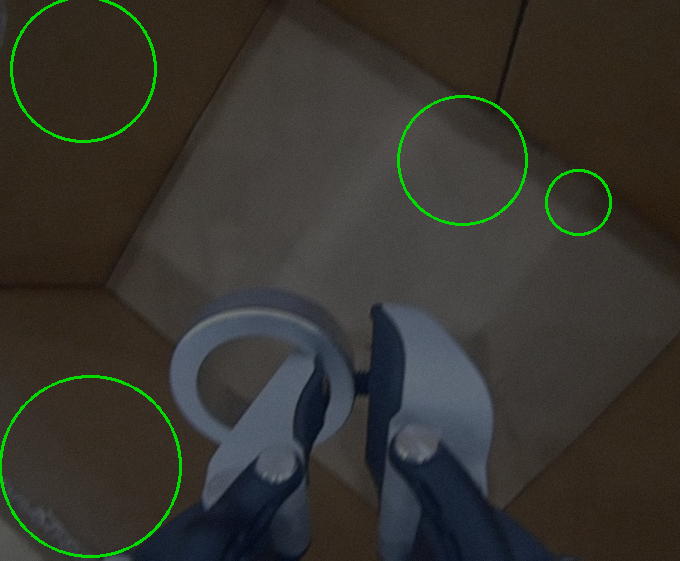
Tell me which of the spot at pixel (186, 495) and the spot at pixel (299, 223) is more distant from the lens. the spot at pixel (299, 223)
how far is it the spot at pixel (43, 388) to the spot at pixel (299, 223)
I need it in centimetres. about 15.4cm
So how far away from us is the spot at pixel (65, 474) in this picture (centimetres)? about 15.6cm
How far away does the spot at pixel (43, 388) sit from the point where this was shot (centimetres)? about 18.8cm
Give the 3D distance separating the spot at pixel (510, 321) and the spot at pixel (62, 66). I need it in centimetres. about 24.1cm
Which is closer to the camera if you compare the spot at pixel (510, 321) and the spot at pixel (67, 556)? the spot at pixel (67, 556)
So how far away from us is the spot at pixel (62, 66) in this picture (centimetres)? about 19.6cm
